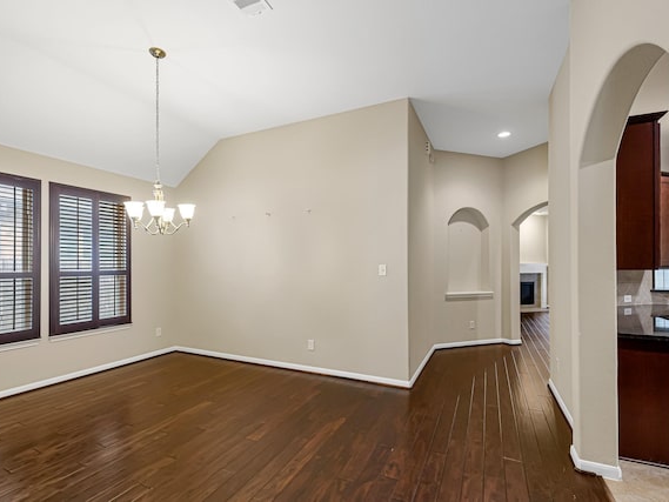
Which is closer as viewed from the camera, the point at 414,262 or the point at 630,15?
the point at 630,15

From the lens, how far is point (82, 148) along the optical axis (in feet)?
13.5

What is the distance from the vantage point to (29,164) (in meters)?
3.82

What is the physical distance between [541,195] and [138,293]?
6120mm

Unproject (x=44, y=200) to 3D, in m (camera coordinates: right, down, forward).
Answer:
(-3.36, -0.59, 3.94)

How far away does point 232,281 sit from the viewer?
4.98 meters

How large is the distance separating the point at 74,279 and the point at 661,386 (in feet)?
18.7

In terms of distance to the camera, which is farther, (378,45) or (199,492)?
(378,45)

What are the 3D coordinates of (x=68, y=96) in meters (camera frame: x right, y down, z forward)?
(-2.70, -1.56, 3.46)

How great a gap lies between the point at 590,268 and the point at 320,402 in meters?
2.55

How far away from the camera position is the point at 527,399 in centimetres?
362

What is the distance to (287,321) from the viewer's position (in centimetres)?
457

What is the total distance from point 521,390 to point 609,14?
3423mm

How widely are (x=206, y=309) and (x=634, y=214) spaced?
16.4 ft

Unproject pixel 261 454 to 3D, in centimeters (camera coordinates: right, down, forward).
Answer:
(-54, 149, 257)

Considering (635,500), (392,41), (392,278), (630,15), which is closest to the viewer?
(630,15)

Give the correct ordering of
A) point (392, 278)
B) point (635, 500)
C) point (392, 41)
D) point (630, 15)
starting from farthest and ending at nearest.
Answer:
point (392, 278) > point (392, 41) > point (635, 500) > point (630, 15)

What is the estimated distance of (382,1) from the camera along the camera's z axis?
2.48 meters

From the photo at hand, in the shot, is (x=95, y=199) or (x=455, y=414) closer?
(x=455, y=414)

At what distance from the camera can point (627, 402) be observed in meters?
2.45

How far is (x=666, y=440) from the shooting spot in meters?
2.36

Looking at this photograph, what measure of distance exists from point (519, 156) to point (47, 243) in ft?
21.8

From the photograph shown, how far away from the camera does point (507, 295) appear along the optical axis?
5.88 meters
